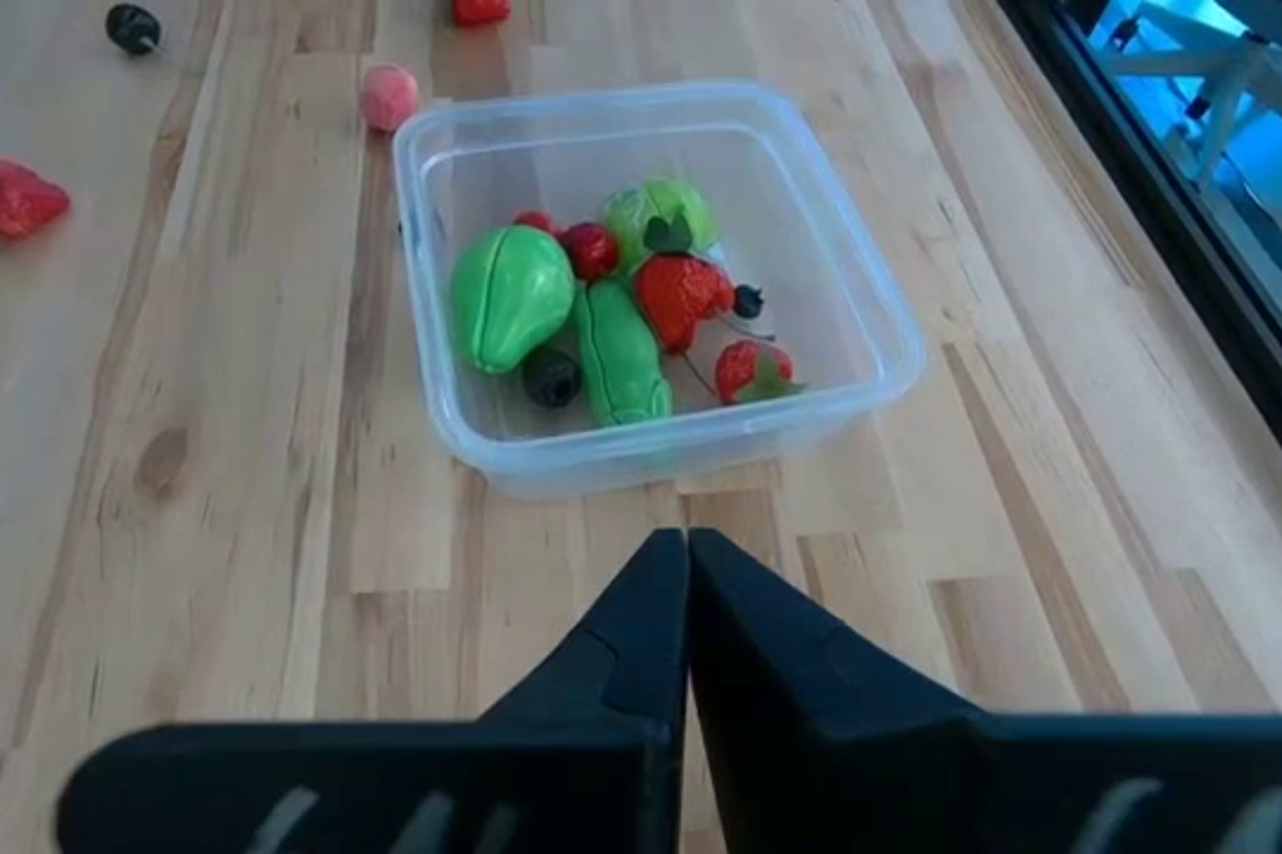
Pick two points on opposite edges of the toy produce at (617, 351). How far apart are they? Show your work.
Physical span ~ 3.2 cm
Opposite edges: (579, 361), (655, 342)
Span in pixels = sqrt((655 - 579)**2 + (361 - 342)**2) = 78 px
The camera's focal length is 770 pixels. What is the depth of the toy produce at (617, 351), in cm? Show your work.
Depth = focal length * physical span / span in pixels = 770 * 3.2 / 78 = 31.6 cm
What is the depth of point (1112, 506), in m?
0.324
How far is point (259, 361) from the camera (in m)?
0.323
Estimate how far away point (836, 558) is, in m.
0.301
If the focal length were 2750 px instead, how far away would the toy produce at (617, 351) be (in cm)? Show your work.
Depth = focal length * physical span / span in pixels = 2750 * 3.2 / 78 = 112.8 cm
